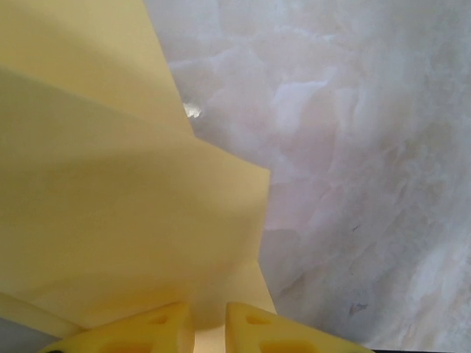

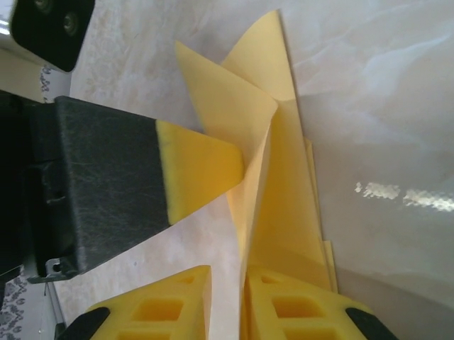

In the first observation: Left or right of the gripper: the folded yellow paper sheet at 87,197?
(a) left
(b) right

(a) left

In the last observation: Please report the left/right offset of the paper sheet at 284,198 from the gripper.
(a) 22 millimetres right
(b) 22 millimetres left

(a) 22 millimetres right

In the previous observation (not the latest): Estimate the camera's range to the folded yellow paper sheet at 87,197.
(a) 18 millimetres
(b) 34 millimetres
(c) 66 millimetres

(c) 66 millimetres

